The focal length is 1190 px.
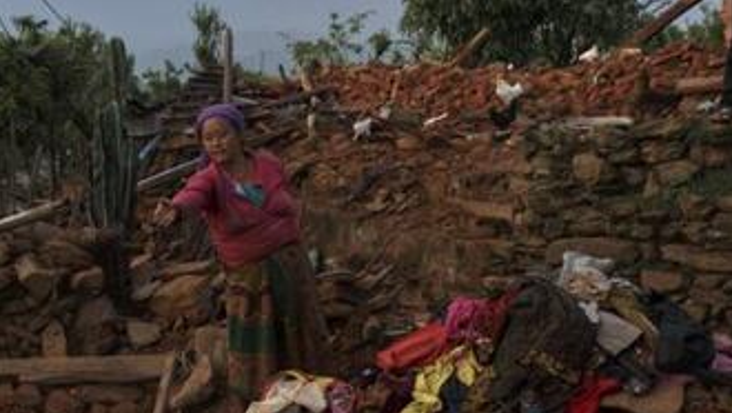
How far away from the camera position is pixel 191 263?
7792 mm

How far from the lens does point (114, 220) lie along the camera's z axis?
309 inches

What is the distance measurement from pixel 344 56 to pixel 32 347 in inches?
388

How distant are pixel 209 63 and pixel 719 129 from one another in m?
6.47

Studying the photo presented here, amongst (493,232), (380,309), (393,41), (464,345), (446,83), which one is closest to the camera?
(464,345)

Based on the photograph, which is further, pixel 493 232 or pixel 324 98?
pixel 324 98

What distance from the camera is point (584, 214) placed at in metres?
8.41

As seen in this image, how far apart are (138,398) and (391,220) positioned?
3069 millimetres

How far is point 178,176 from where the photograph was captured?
32.9 feet

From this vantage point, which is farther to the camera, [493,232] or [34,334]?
[493,232]

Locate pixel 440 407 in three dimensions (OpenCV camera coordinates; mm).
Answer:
(370, 1018, 6115)

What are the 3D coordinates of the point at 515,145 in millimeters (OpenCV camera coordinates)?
(1082, -443, 9160)

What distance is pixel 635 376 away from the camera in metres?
6.01

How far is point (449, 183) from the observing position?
9.17m

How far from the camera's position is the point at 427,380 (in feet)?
20.4

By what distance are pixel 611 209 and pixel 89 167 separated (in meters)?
3.52

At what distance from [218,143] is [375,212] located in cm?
341

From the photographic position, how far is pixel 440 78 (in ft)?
37.4

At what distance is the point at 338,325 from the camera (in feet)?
23.5

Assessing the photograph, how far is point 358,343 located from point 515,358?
4.26 feet

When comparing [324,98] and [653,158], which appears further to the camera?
[324,98]

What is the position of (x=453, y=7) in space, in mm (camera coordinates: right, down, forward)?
(932, -2186, 13680)

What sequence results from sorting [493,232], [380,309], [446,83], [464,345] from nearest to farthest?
[464,345] < [380,309] < [493,232] < [446,83]
